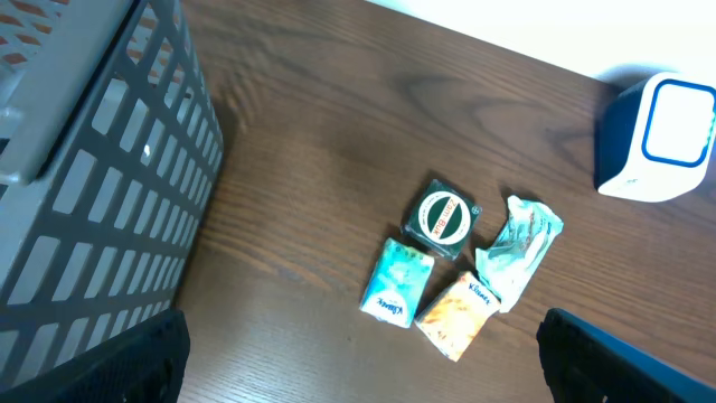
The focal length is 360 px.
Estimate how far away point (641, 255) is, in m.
0.420
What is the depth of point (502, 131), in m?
0.438
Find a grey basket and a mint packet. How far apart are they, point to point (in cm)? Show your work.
Grey basket: pixel (107, 172), depth ≈ 16.6 cm
Mint packet: pixel (404, 266), depth ≈ 35.8 cm
Difference in the image plane ≈ 17.7 cm
Depth difference = 35.8 - 16.6 = 19.2 cm
Total distance = √(difference in the image plane² + depth difference²) = √(17.7² + 19.2²) = 26.1 cm
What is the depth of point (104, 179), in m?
0.166
